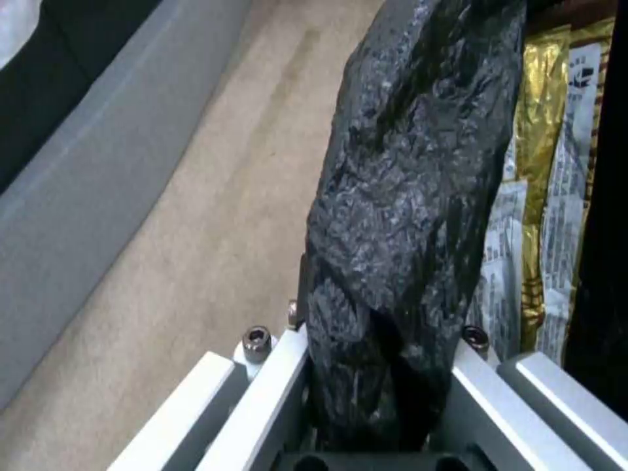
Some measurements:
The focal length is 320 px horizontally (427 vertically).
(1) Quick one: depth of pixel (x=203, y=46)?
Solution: About 70.0 centimeters.
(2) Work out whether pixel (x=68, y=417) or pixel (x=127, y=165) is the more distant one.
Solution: pixel (x=127, y=165)
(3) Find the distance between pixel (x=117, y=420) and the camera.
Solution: Around 46.6 centimeters.
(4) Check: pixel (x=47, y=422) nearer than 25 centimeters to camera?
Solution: Nope
